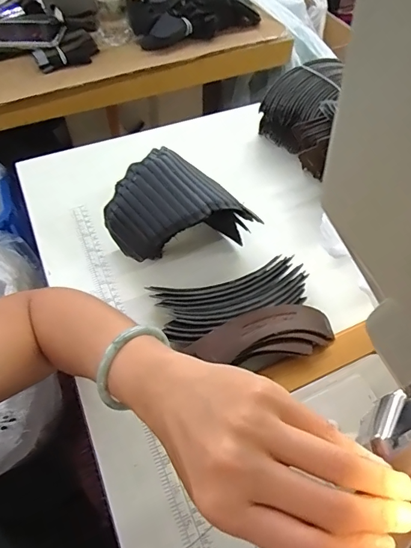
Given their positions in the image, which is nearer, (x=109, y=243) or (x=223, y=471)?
(x=223, y=471)

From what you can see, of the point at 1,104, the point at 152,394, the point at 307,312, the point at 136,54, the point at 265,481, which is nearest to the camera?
the point at 265,481

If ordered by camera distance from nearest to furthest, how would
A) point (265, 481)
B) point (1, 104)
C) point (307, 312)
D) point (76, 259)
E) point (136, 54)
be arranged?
point (265, 481) → point (307, 312) → point (76, 259) → point (1, 104) → point (136, 54)

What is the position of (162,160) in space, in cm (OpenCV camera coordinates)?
(-4.5, -12.0, 44.8)

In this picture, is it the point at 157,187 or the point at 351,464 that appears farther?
the point at 157,187

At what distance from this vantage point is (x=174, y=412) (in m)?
0.221

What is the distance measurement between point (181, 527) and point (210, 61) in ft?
2.213

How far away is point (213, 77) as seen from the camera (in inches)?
29.03

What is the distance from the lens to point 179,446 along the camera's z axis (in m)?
0.208

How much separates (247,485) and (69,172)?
0.502 m

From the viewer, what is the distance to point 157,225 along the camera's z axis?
0.424m

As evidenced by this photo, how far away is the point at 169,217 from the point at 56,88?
1.227 ft

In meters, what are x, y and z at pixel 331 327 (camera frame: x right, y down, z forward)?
(0.131, 0.056, 0.441)

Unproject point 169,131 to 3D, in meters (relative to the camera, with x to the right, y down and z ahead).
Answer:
(-0.053, -0.207, 0.619)

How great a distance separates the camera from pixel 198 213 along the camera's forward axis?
0.424 m

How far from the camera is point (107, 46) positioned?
727 mm

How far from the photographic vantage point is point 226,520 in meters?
0.174

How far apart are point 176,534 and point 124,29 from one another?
735 millimetres

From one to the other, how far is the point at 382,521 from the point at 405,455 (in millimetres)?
38

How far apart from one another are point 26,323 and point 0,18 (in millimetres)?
696

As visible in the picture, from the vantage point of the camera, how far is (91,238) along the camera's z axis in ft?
1.685

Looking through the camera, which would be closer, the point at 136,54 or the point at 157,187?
the point at 157,187

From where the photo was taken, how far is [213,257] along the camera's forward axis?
50.2 centimetres
